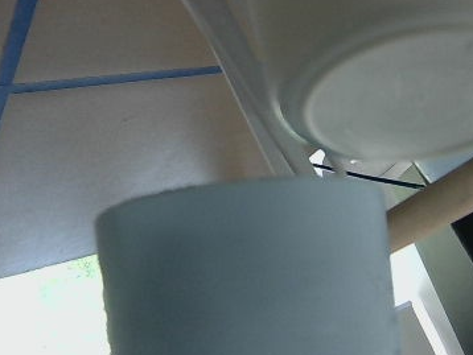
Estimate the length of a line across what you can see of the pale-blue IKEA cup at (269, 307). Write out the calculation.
Actual size ≈ 5.4 cm
Edge pixels: (108, 323), (393, 296)
Size in pixels = √((393 - 108)² + (323 - 296)²) = 286 px
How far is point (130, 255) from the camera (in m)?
0.108
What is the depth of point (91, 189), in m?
0.552
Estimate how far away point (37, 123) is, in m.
0.407
